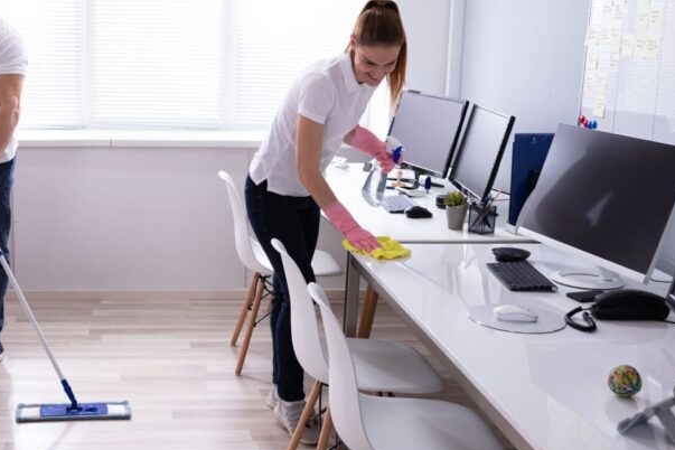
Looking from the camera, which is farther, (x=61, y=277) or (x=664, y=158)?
(x=61, y=277)

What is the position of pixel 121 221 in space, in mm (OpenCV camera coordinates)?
(-1115, -20, 4756)

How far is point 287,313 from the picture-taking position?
10.1 ft

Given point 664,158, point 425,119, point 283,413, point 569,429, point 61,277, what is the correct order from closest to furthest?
1. point 569,429
2. point 664,158
3. point 283,413
4. point 425,119
5. point 61,277

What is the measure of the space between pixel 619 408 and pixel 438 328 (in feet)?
1.72

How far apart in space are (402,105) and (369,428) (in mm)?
2329

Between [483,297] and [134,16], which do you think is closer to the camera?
[483,297]

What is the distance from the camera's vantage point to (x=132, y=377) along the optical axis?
3.74 meters

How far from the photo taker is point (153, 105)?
197 inches

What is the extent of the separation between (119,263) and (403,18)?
76.8 inches

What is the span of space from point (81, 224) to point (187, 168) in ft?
2.03

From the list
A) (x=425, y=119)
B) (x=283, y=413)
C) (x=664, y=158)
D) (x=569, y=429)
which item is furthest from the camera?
(x=425, y=119)

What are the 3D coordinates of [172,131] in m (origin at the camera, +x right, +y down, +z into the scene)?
(-0.90, -0.51, 5.04)

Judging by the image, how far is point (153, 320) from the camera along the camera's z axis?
4.49 meters

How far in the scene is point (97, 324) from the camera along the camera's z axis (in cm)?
440

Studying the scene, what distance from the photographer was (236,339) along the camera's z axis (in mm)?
4190

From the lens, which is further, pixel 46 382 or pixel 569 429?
pixel 46 382

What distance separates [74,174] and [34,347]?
3.35 ft

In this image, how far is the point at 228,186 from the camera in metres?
3.65

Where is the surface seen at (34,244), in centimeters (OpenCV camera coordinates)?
(-156, 10, 471)

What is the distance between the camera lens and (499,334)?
2.21 meters

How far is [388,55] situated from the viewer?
274 cm

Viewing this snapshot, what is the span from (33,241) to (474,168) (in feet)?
7.87
